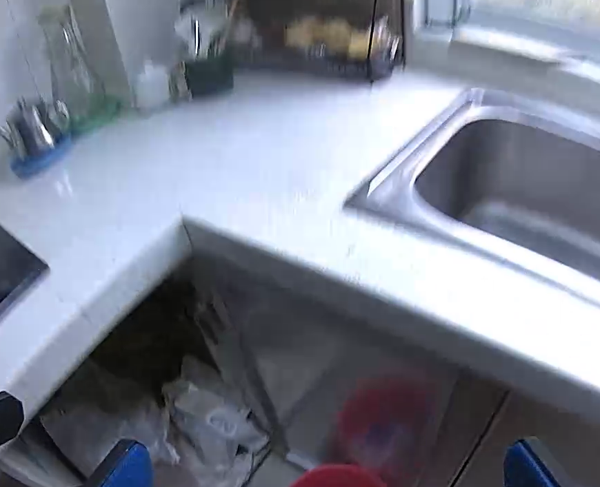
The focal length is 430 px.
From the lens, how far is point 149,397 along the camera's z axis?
69.3cm

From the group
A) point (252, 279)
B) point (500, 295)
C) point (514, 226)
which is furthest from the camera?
point (514, 226)

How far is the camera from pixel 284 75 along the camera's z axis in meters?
0.798

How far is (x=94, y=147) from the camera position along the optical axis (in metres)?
0.672

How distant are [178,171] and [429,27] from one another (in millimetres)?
589

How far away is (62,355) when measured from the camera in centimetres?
36.0

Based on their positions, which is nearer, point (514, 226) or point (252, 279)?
point (252, 279)

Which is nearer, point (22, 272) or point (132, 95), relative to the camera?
point (22, 272)

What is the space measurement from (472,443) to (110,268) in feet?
1.546

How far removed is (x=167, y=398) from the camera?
724 mm

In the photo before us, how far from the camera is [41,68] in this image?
2.299 feet

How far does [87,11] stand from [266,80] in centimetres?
40.6

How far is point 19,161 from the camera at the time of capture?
0.654m

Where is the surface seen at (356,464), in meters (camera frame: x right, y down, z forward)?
(0.109, 0.429, 0.735)

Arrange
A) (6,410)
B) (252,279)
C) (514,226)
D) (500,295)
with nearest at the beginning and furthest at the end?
(6,410) < (500,295) < (252,279) < (514,226)

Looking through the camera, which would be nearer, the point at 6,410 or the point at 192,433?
the point at 6,410

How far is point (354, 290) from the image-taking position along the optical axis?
1.238ft

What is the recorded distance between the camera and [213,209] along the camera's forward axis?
476mm

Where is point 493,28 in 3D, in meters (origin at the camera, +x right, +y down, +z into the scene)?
(0.384, -0.466, 0.729)

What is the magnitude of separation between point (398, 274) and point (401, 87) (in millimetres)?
465

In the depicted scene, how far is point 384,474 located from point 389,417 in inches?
10.35

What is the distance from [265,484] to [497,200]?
840mm

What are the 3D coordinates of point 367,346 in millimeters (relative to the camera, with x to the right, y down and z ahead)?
(71, 109, 433)
